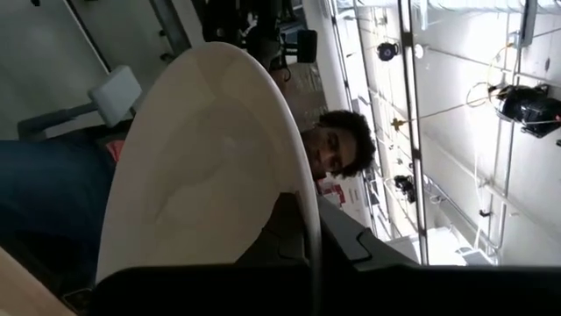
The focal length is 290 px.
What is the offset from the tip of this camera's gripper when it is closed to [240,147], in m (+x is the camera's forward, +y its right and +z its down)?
(0.061, -0.037, -0.025)

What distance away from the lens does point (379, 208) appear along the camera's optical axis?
13.632ft

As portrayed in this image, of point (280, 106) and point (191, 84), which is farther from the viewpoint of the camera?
point (191, 84)

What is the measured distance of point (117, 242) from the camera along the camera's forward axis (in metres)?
0.207

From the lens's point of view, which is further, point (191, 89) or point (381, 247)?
point (191, 89)

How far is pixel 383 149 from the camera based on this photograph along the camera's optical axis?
4130 millimetres

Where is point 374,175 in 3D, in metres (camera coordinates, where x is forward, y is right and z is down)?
(4.130, 1.319, 0.244)

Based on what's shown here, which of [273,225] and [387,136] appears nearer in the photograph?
[273,225]

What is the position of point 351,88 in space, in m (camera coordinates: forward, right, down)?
(4.386, 1.048, -1.100)

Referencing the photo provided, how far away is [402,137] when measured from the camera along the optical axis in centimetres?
404.5

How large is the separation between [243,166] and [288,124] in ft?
0.243

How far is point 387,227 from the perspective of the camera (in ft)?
13.741

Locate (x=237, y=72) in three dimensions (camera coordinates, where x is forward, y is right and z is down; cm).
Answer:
(14.7, -2.5, -4.5)

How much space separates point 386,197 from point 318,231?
14.266 ft

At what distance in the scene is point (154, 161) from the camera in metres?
0.213

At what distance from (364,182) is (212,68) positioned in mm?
4144

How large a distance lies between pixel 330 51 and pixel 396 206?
2529 millimetres

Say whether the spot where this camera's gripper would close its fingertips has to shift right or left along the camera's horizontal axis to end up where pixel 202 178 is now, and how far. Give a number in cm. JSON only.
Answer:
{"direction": "left", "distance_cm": 6.6}

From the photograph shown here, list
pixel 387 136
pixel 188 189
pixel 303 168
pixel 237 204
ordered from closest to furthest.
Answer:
pixel 303 168
pixel 237 204
pixel 188 189
pixel 387 136

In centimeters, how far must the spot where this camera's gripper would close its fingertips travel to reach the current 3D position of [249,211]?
5.9

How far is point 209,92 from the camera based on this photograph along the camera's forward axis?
0.573 ft

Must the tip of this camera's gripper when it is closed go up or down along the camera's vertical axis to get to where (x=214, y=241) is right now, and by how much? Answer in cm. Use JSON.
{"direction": "down", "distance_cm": 3.2}

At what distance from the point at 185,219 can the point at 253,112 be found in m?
0.095

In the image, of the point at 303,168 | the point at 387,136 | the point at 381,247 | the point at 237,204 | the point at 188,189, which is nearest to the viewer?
the point at 381,247

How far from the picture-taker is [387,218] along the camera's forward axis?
417.1cm

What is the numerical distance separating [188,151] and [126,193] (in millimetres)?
61

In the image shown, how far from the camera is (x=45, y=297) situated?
16.70 inches
